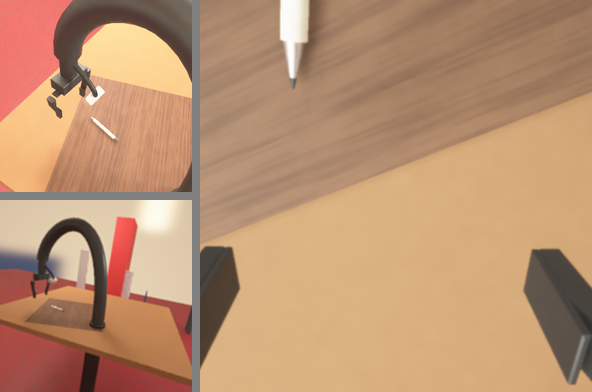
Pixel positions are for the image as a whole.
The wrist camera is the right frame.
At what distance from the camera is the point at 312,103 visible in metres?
0.172

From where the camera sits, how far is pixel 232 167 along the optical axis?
0.185 metres

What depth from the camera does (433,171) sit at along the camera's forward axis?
0.188m

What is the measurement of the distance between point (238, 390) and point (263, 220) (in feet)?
0.442

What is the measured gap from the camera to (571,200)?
0.638ft

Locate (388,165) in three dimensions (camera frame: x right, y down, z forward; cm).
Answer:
(-0.4, -1.4, 18.5)

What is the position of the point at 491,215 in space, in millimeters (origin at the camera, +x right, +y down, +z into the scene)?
(47, 9, 198)

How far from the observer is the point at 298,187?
190 mm

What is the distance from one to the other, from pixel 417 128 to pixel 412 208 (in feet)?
0.135

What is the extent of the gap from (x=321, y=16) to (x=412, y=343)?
183 mm

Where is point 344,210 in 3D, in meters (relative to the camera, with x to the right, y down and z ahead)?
(-0.026, 0.007, 0.197)

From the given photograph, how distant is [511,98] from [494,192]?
1.78 inches

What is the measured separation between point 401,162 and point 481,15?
0.069 m

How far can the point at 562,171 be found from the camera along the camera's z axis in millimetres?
188

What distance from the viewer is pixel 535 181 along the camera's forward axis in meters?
0.190

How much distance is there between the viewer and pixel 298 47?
154 millimetres

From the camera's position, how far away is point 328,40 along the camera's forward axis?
160mm
